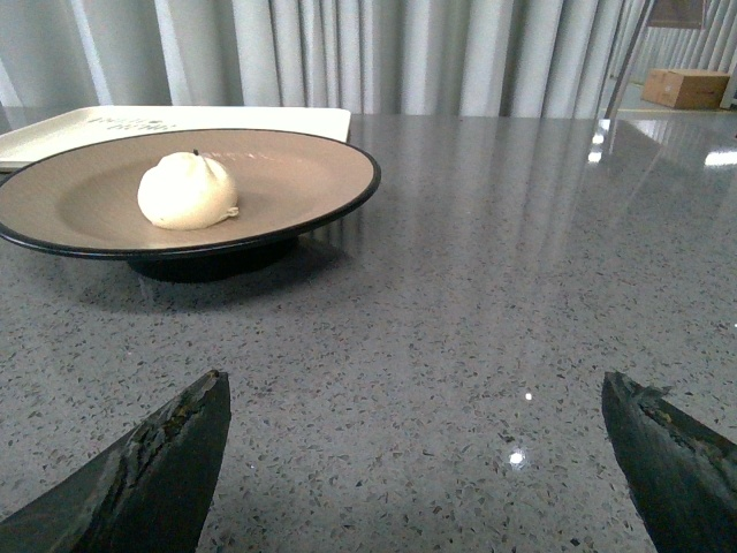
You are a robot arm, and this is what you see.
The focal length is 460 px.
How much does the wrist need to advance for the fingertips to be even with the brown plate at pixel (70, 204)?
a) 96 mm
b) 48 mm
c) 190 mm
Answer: c) 190 mm
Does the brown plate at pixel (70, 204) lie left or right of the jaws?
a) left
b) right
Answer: a) left
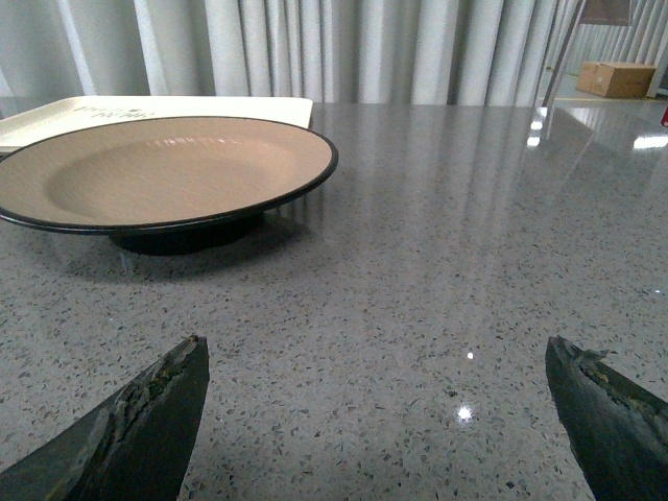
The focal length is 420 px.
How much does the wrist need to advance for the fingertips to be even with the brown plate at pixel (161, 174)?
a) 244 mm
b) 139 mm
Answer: a) 244 mm
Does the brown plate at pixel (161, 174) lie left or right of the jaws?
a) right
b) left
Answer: b) left
